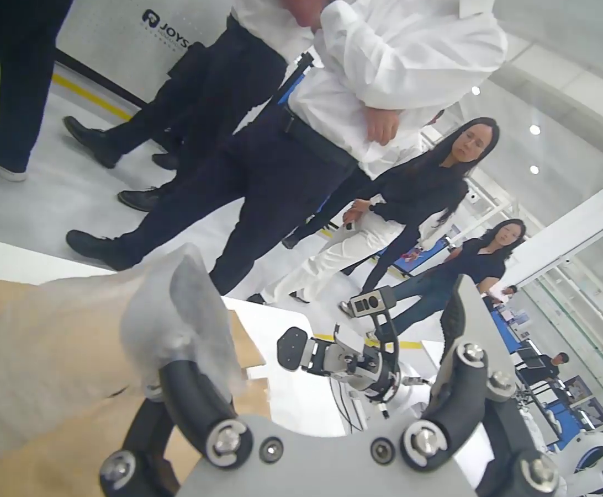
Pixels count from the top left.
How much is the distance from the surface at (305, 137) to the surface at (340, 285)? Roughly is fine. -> 2.0 meters
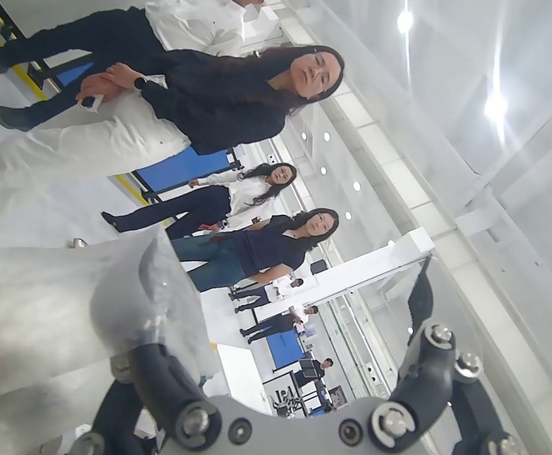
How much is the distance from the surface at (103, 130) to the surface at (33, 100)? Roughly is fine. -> 1.3 meters
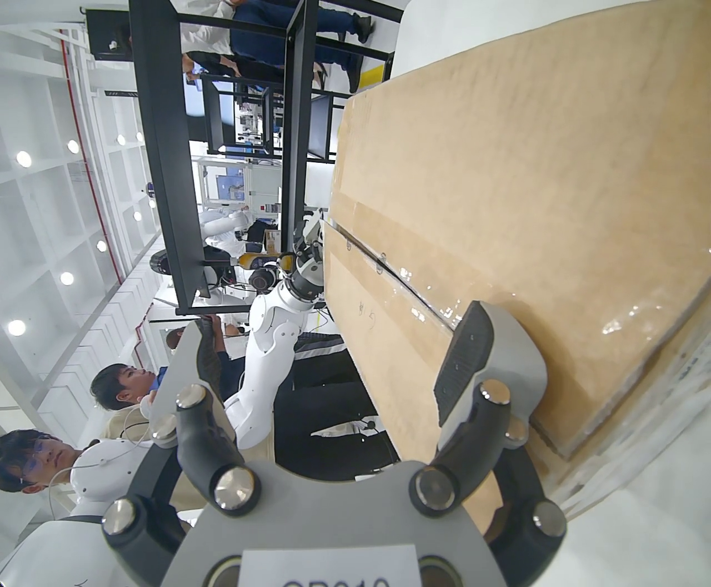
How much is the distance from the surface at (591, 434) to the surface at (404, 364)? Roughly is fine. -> 0.1 meters
